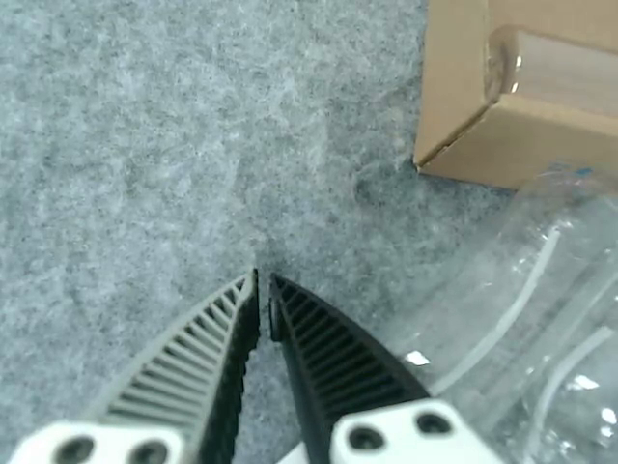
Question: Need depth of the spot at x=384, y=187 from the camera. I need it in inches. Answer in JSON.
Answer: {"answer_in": 7.3}

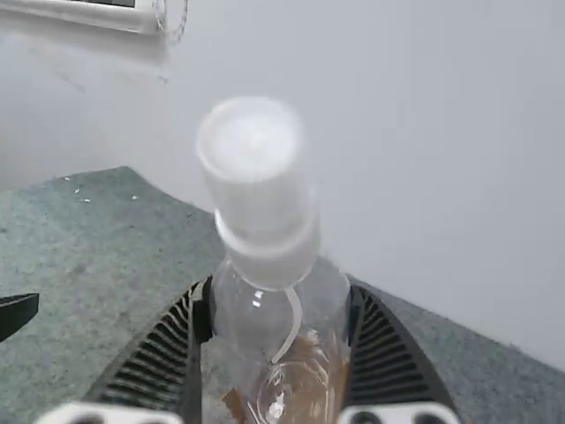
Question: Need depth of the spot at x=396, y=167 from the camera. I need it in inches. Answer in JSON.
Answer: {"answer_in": 17.3}

